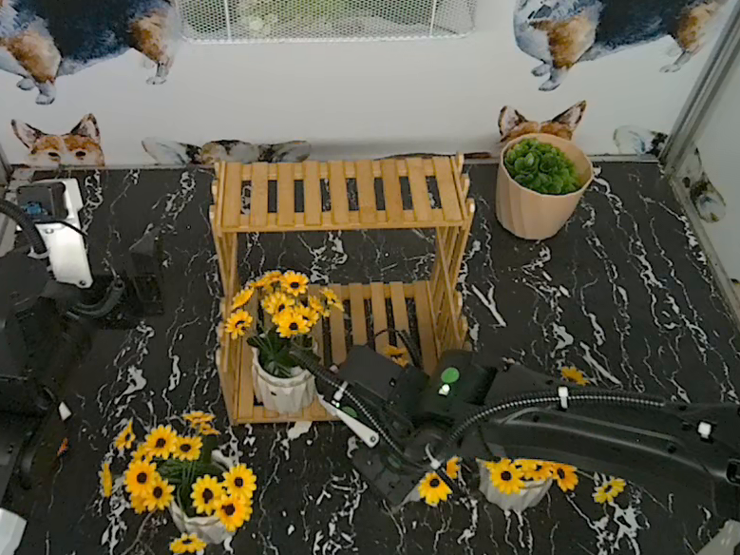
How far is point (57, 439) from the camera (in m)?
0.52
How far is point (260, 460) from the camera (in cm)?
90.9
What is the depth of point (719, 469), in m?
0.46
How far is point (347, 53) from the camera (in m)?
1.12
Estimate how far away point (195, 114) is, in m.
1.21
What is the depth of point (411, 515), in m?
0.86
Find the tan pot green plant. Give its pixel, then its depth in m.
(541, 179), 1.064 m
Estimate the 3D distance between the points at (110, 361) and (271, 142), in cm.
47.8
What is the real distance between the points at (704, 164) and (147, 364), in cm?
97.8
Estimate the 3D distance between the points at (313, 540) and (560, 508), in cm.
30.5
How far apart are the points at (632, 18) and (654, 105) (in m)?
0.19
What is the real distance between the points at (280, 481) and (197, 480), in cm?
16.9
